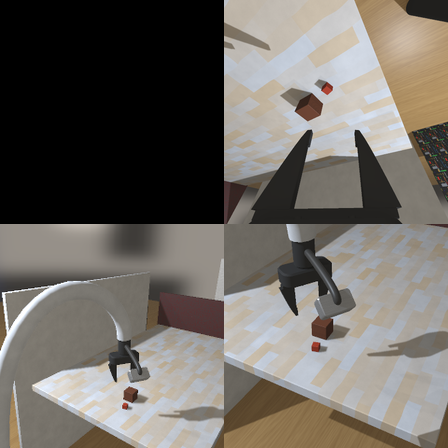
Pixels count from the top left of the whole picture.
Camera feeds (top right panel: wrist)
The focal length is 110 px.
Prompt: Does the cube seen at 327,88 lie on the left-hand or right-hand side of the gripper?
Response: Horizontally, the cube seen at 327,88 is offset from the gripper to the left.

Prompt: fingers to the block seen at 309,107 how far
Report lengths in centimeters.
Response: Right now, the block seen at 309,107 is 12.8 cm from the gripper tips.

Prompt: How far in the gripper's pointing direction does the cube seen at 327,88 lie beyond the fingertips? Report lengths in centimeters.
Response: The approach depth from the fingertips to the cube seen at 327,88 is about 12.2 cm.

